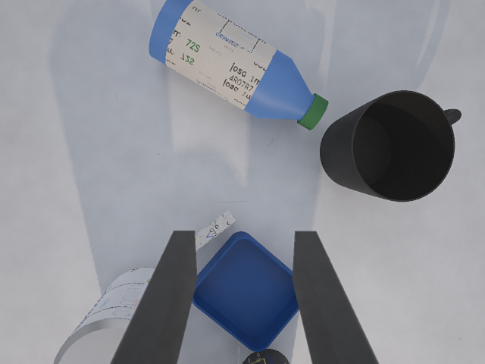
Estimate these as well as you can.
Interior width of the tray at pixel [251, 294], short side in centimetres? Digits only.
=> 7.5
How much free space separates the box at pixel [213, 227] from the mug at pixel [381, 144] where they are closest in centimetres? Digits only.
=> 10.0
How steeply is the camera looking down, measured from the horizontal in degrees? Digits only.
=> 83
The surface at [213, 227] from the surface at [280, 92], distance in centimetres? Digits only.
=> 13.0
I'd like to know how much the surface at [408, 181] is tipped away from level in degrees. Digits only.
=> 86
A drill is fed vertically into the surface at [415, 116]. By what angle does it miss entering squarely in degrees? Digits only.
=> 86
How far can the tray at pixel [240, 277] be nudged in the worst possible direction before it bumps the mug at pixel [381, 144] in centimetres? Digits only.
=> 9.3
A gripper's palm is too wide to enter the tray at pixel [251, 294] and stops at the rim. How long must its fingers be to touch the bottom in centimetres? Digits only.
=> 2.2
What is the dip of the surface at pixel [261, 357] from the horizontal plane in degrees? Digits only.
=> 90
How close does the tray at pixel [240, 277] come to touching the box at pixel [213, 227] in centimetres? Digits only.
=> 1.2
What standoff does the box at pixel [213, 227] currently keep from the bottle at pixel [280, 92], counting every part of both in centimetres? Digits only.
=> 8.9
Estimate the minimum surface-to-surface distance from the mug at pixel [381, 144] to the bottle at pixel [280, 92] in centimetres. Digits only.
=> 1.8
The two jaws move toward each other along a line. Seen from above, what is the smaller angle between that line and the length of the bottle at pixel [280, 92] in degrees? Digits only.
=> 29
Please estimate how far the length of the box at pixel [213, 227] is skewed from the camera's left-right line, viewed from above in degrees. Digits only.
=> 36
